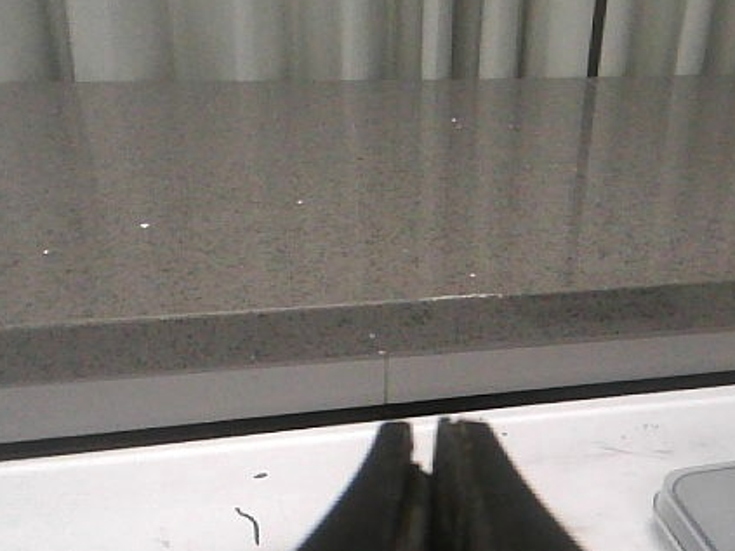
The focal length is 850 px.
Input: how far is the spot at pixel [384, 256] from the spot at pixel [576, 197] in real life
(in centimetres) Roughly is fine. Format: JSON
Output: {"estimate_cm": 21}
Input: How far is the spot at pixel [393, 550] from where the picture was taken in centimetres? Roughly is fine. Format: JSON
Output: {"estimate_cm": 8}
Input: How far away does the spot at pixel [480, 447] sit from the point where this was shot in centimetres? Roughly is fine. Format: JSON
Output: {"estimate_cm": 11}
